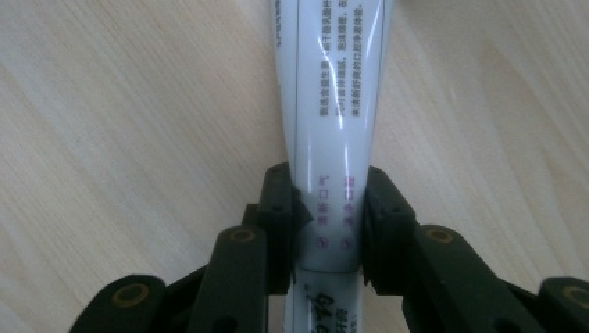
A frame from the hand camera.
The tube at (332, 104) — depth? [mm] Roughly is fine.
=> 80
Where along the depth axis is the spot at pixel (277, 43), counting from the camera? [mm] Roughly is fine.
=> 82
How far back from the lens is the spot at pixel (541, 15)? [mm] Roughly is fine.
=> 109
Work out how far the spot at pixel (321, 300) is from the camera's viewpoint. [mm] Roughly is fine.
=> 89
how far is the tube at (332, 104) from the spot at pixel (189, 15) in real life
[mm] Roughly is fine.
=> 62
